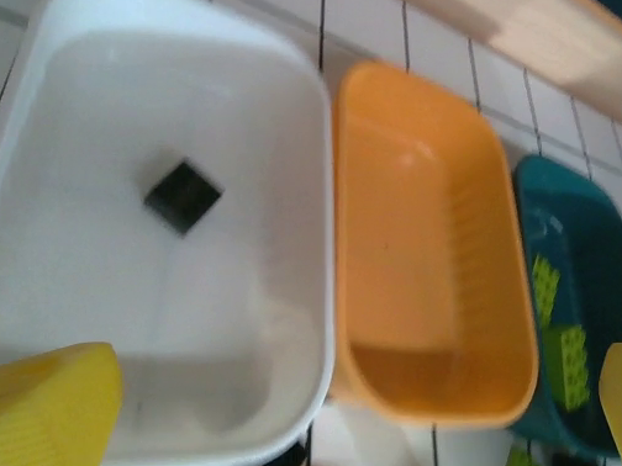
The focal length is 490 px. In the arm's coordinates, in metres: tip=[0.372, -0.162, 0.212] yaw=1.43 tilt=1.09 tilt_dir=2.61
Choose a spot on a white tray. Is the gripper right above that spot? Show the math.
White tray: at (136, 75)
Where the gripper would land: (119, 418)
Gap right in the picture ≈ -0.034 m, after correcting for the viewing angle (in raw pixels, the point is right of the landing spot)
Gap up in the picture ≈ 0.197 m
Picture right, in the arm's axes = (cos(yaw), sin(yaw)) = (cos(1.43), sin(1.43)) = (0.140, 0.990)
Picture up, in the arm's axes = (-sin(yaw), cos(yaw)) = (-0.990, 0.140)
Move = gap right · picture right + gap up · picture up = -0.034 · (0.140, 0.990) + 0.197 · (-0.990, 0.140) = (-0.200, -0.006) m
Goal = tip + move = (0.372, -0.162) + (-0.200, -0.006) = (0.172, -0.168) m
Distance to move = √((-0.200)² + (-0.006)²) = 0.200 m
Lined up (within 0.02 m)? 0.200 ≥ 0.02, so no
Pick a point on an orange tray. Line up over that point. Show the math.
Orange tray: at (437, 347)
Where the gripper would land: (119, 418)
Gap right in the picture ≈ 0.213 m
Gap up in the picture ≈ 0.056 m
Picture right, in the arm's axes = (cos(yaw), sin(yaw)) = (cos(1.43), sin(1.43)) = (0.140, 0.990)
Picture up, in the arm's axes = (-sin(yaw), cos(yaw)) = (-0.990, 0.140)
Move = gap right · picture right + gap up · picture up = 0.213 · (0.140, 0.990) + 0.056 · (-0.990, 0.140) = (-0.026, 0.219) m
Goal = tip + move = (0.372, -0.162) + (-0.026, 0.219) = (0.346, 0.057) m
Distance to move = √((-0.026)² + 0.219²) = 0.221 m
Lined up before moving (within 0.02 m)? 0.221 ≥ 0.02, so no
